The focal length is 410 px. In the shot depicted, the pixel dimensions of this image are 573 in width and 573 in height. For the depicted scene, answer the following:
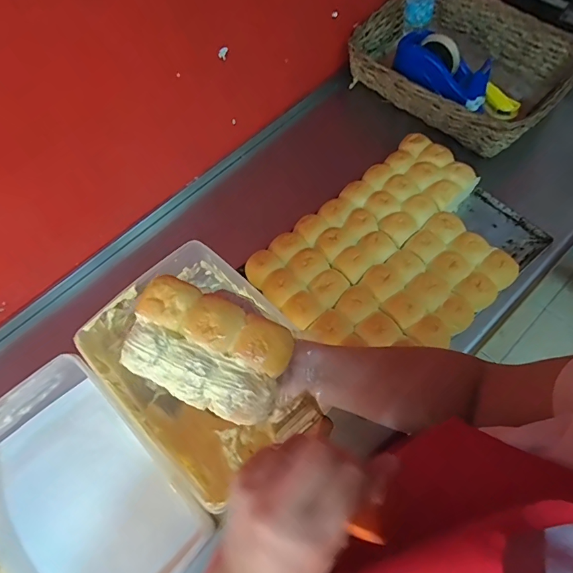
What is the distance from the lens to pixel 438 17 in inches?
39.24

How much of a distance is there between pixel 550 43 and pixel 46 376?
1094 millimetres

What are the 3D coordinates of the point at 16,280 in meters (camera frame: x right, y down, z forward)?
(-0.442, -0.009, 0.682)

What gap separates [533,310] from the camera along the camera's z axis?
1.465 metres

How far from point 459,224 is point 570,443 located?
51.6 cm

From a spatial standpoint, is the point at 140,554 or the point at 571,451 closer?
the point at 571,451

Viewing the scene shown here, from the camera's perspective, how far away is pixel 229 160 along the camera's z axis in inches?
34.63

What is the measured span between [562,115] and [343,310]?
0.722 metres

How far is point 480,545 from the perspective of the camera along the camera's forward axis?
0.164 metres

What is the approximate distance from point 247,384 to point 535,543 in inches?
9.89

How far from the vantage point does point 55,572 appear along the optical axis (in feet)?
1.645

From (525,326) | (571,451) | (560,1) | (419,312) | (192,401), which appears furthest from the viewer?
(525,326)

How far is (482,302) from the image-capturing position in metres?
0.639

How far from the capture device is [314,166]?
3.173ft

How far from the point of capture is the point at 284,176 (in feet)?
3.134

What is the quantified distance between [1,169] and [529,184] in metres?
1.221

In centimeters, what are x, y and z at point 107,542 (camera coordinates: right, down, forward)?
(-23.6, 33.7, 52.3)

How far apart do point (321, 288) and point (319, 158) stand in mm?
428

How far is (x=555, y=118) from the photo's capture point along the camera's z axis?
3.104 feet

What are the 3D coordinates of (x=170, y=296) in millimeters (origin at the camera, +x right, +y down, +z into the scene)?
(-114, 11, 406)

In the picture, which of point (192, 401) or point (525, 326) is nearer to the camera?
point (192, 401)

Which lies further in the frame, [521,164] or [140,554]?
[521,164]

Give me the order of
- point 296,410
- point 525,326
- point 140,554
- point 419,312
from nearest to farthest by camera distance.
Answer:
point 296,410 → point 140,554 → point 419,312 → point 525,326
